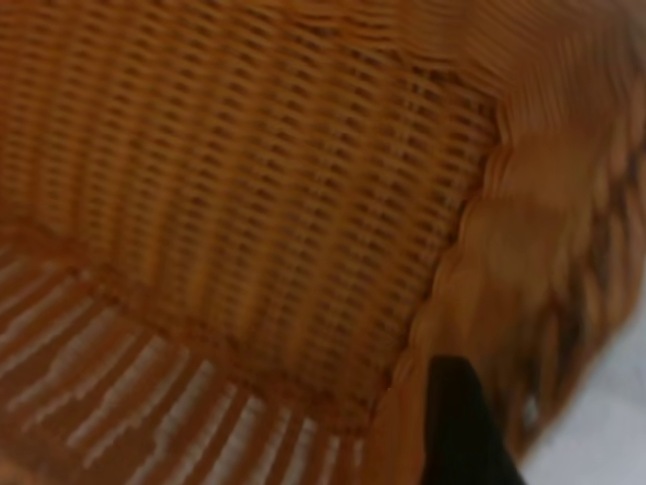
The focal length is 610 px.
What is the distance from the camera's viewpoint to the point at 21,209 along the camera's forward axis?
282 millimetres

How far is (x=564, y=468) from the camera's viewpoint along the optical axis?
214 mm

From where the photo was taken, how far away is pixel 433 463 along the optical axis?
0.285 feet

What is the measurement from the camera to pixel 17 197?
0.925 feet

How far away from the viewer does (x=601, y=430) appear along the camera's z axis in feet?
0.68

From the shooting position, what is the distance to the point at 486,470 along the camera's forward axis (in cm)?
8.5

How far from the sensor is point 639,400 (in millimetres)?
202

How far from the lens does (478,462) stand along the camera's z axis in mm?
87

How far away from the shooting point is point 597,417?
0.21 metres
